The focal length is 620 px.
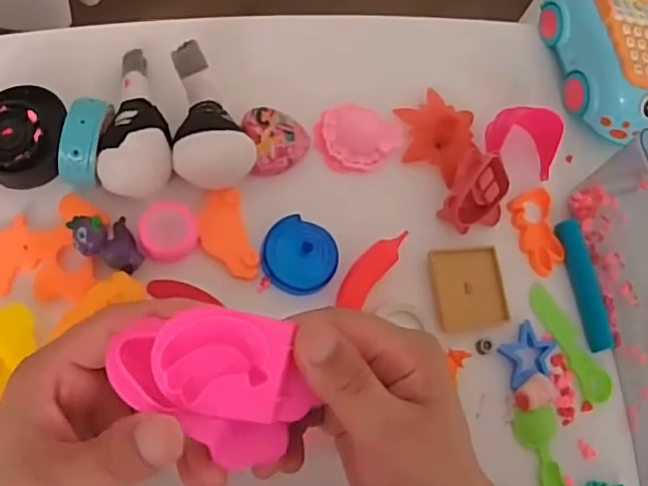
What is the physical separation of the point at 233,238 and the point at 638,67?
0.35 m

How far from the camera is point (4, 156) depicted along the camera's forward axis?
349mm

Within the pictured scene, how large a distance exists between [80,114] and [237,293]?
0.15 meters

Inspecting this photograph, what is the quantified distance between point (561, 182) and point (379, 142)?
0.524 ft

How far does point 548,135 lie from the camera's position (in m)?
0.45

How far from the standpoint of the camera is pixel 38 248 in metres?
0.36

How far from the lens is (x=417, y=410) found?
0.26 meters

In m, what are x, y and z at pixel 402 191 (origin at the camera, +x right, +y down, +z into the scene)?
(0.055, -0.035, 0.430)

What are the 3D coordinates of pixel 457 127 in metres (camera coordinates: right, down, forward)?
(0.102, -0.085, 0.452)

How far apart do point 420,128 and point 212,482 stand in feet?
0.98

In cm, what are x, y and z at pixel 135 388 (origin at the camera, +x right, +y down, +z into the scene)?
(-7.1, 5.6, 22.3)

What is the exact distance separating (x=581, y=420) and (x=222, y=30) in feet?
1.31

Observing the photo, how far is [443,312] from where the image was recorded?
411mm

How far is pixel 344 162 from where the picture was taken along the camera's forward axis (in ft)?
1.40

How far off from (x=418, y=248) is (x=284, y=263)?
0.09m

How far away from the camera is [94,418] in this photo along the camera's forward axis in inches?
10.07

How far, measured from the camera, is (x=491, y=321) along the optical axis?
0.42 m

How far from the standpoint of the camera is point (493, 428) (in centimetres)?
39.8
